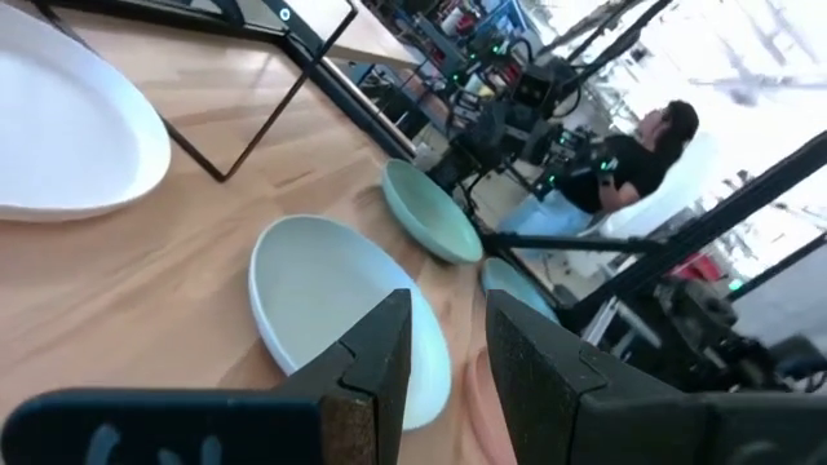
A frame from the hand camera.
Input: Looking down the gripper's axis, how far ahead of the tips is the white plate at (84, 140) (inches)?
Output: 7.5 inches
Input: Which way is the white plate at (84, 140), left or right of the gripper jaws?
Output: Left
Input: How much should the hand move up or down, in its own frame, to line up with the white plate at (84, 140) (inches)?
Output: Up by 0.8 inches
